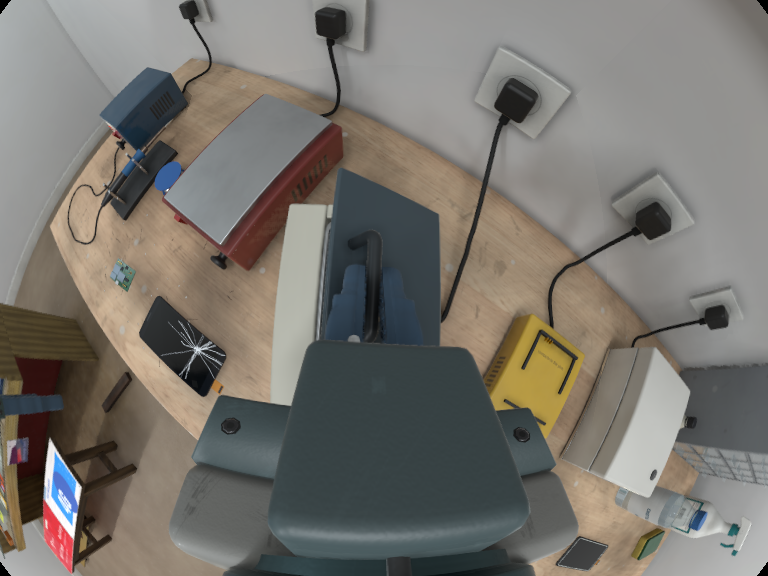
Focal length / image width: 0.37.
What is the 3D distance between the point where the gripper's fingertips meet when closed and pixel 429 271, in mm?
72

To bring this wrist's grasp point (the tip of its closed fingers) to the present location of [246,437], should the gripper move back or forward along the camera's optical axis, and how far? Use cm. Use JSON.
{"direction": "back", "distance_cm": 11.9}

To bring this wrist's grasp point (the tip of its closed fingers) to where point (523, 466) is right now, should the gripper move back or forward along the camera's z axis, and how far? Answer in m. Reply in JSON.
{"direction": "back", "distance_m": 0.120}

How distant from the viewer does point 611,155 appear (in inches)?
8.57

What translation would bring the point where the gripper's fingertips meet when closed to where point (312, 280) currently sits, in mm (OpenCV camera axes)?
(-53, -1, 63)

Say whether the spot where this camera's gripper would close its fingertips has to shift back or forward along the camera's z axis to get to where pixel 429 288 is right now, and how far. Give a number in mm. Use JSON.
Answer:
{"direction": "forward", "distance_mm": 54}

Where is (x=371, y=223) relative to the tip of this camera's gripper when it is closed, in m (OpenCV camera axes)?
(-0.002, -0.039, 0.024)

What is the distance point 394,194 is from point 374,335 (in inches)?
4.63

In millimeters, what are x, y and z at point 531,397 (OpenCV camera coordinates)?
(175, 130, 290)

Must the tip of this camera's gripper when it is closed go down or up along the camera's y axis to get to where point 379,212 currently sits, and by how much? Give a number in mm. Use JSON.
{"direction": "up", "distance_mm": 49}

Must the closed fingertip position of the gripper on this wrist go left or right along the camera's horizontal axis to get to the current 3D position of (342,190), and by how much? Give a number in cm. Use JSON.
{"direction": "left", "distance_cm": 2.1}

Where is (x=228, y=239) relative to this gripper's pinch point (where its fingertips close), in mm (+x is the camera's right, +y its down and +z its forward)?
(-160, -47, 103)

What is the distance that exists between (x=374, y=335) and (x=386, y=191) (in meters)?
0.115

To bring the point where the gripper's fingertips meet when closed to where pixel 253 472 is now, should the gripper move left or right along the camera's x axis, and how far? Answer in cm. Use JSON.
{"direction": "left", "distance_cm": 1.8}

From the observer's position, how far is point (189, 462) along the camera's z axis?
0.922m

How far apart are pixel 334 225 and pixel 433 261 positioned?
9.4 centimetres

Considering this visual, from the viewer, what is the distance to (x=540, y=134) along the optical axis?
0.263 metres

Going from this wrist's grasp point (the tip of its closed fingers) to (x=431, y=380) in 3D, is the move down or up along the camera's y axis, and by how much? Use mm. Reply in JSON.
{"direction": "down", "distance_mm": 20}

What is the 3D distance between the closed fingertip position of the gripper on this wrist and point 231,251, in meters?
0.189

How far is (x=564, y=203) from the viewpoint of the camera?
32.7cm
